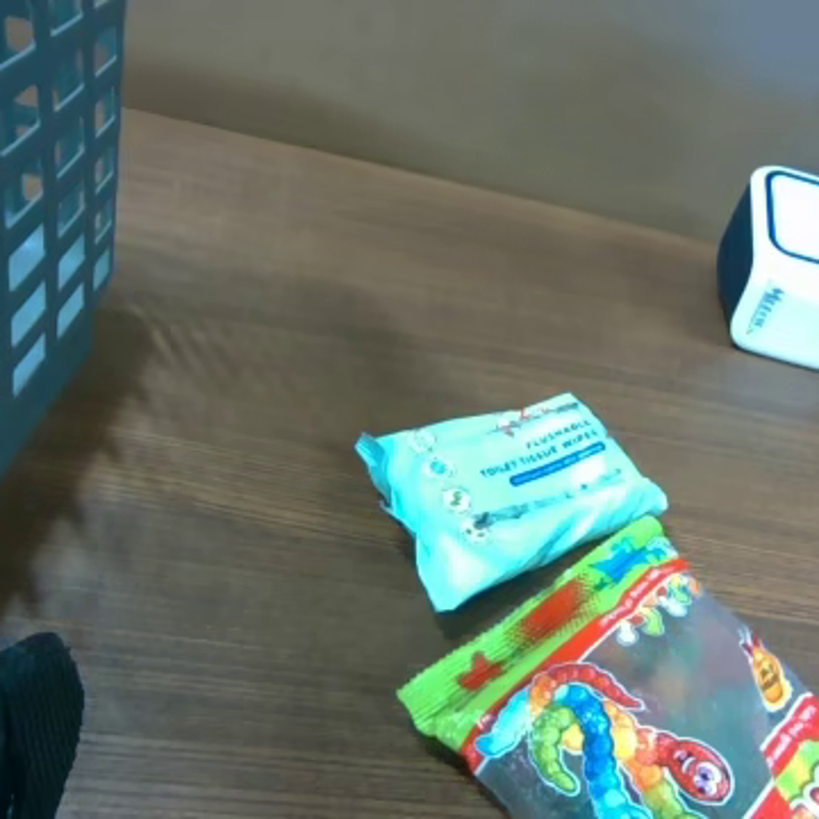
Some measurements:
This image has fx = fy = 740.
The depth of the white cube scanner is 18.3 inches.
To grasp the white cube scanner, the jaws have to slide right.
